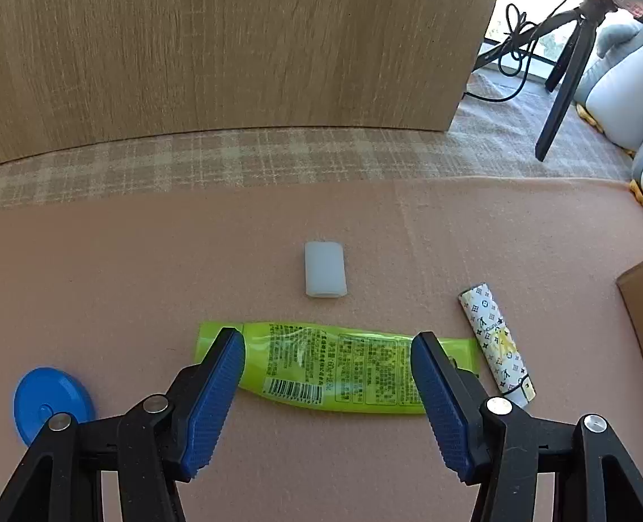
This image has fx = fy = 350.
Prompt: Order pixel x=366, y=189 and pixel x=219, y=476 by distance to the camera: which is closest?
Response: pixel x=219, y=476

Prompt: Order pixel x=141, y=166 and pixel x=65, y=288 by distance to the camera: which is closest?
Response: pixel x=65, y=288

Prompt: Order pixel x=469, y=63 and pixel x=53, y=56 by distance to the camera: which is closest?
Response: pixel x=53, y=56

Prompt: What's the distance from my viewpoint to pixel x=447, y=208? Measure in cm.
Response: 24.9 cm

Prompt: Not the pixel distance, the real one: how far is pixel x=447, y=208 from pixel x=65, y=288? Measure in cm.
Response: 26.9 cm

